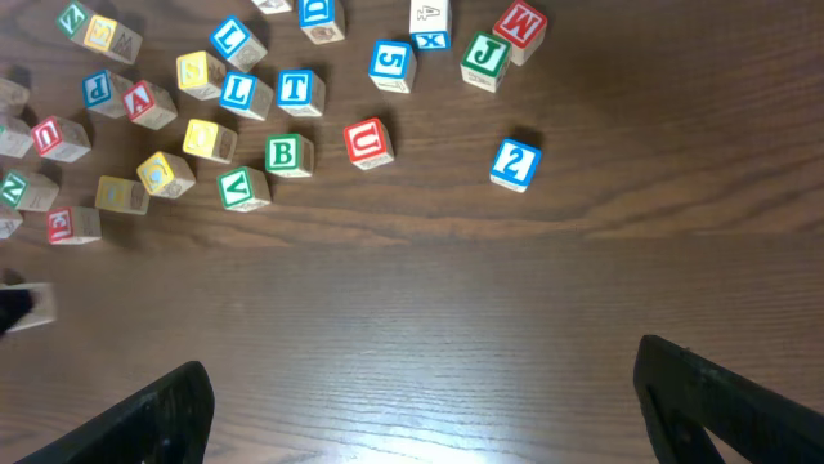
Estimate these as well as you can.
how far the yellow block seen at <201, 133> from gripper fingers The gap is 34.4 cm.
